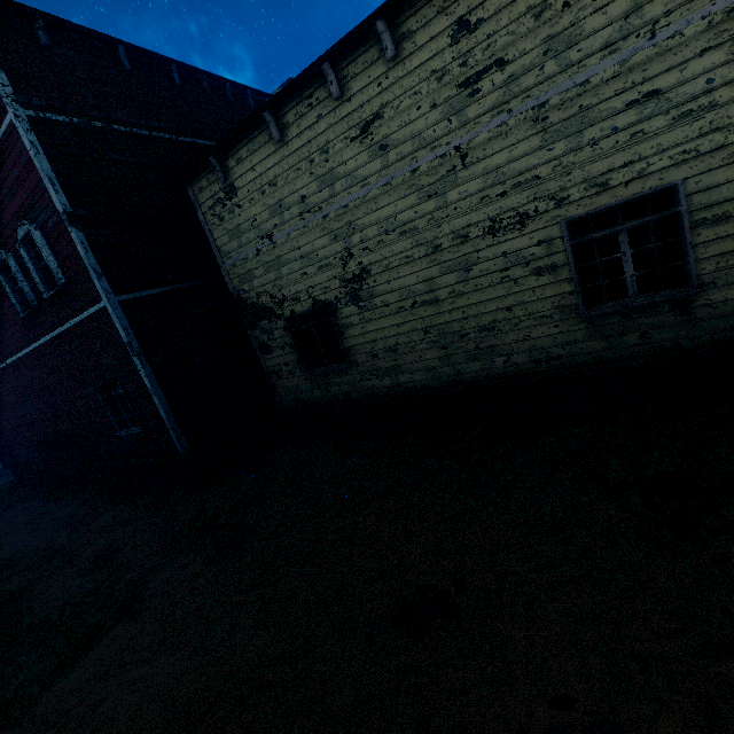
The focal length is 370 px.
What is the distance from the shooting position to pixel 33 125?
25.1ft

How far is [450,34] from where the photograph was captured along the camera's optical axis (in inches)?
211

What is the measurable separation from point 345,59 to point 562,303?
5390mm

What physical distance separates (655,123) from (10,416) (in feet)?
68.9

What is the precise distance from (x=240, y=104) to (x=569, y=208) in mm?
12346

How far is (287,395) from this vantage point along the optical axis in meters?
9.70

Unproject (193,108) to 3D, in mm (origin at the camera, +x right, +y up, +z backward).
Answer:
(-5230, 7785, -11047)

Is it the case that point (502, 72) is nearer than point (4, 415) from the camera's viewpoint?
Yes

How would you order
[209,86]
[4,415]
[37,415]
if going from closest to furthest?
[209,86] → [37,415] → [4,415]

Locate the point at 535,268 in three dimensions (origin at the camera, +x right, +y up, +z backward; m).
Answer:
(2.71, 1.58, -5.91)

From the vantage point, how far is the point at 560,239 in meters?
5.62

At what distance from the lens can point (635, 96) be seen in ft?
15.4

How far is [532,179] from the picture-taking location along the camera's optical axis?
552 centimetres

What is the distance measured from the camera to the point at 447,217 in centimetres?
627

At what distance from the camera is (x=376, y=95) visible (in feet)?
20.0

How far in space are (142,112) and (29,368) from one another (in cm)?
870

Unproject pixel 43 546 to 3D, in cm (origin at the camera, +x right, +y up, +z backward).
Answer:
(-830, -460, -941)

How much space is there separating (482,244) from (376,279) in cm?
210

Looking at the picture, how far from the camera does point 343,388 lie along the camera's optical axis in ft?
28.6

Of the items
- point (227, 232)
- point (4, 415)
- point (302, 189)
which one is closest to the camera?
point (302, 189)

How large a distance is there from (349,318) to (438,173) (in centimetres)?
325

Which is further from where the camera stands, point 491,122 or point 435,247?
point 435,247

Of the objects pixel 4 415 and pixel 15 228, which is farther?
pixel 4 415
